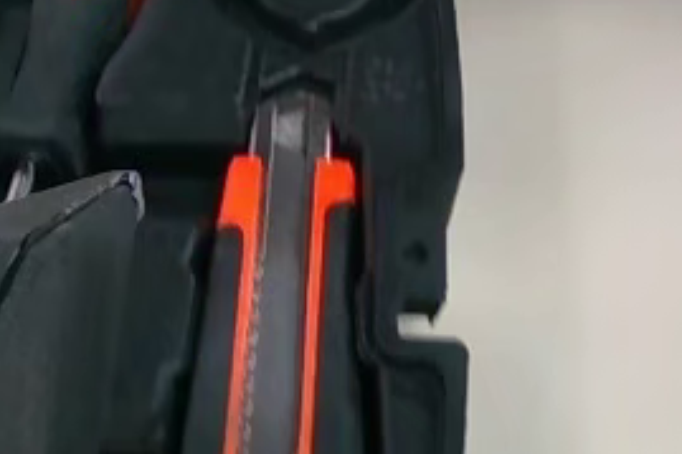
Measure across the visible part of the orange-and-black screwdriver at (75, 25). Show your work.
Physical span ≈ 2.3 cm
Opposite edges: (31, 10), (120, 41)
Span in pixels = √((120 − 31)² + (41 − 10)²) = 94 px
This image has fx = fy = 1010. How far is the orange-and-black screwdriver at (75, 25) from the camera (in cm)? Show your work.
Distance from the camera = focal length × physical span / span in pixels = 1010 × 2.3 / 94 = 24.7 cm
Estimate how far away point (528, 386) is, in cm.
21.2
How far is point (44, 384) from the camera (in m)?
0.077
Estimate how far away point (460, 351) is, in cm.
18.8
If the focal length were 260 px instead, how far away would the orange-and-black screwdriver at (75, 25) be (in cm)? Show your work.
Distance from the camera = focal length × physical span / span in pixels = 260 × 2.3 / 94 = 6.4 cm
